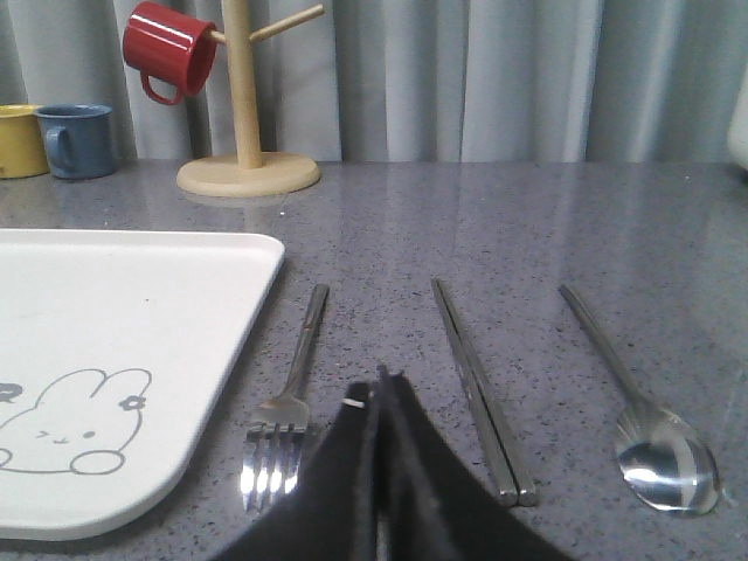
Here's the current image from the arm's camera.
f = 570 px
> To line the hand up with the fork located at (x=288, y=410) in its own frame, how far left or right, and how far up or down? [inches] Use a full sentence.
Move the gripper 1.5 in to the left and 2.7 in down.
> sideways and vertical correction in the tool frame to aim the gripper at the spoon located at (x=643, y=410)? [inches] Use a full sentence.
Move the gripper 4.6 in to the right and 3.1 in down.
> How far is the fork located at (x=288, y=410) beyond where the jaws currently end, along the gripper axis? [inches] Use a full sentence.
The fingertips would draw even with the fork located at (x=288, y=410) after a forward move of 4.2 in.
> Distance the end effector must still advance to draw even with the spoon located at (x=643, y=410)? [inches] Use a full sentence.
Depth-wise, along the approach, the spoon located at (x=643, y=410) lies in front of the fingers by 4.8 in.
